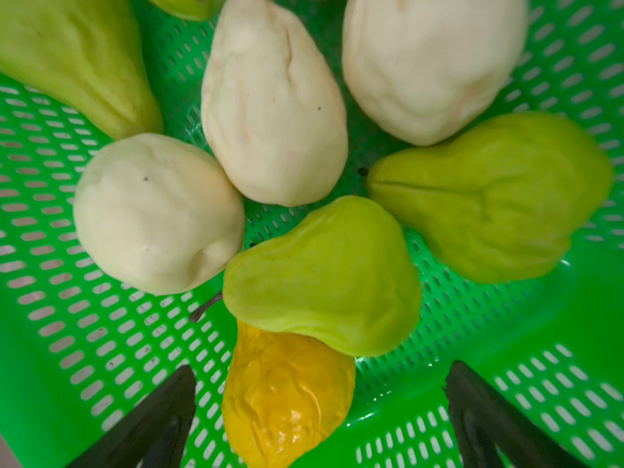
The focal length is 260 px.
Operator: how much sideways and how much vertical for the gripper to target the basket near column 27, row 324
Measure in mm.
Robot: Approximately 115 mm left and 11 mm up.
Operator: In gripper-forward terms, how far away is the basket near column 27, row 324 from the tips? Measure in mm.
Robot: The basket near column 27, row 324 is 13 mm ahead.
